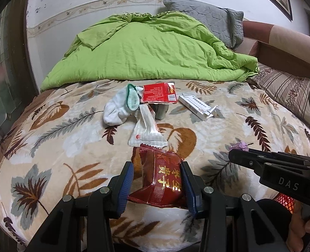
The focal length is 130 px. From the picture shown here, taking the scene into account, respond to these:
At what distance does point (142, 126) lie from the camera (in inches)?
10.20

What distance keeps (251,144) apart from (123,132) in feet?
0.965

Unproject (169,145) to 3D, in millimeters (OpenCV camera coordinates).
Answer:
(27, 38, 245)

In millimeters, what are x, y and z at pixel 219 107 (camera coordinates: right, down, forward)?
(202, -60, 371)

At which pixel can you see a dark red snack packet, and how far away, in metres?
(160, 179), 0.090 metres

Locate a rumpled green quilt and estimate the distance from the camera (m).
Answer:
(149, 49), 0.589 m

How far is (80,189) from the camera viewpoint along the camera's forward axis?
16.1cm

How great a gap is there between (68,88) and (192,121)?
56.1cm

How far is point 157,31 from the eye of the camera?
659 mm

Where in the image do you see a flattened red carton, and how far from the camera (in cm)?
[159,92], 31.5 cm

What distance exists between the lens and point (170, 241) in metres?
0.128

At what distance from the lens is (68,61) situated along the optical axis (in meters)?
0.512

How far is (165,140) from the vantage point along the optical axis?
0.807ft

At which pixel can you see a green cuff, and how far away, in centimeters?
[132, 97], 28.0 centimeters

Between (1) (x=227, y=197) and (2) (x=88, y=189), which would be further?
(2) (x=88, y=189)

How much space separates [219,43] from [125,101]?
0.751 metres

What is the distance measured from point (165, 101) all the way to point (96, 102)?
218 mm

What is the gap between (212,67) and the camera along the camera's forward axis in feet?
2.165

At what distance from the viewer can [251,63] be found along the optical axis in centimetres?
54.9

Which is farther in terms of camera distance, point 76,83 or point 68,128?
point 76,83

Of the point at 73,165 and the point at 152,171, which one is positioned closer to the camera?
the point at 152,171
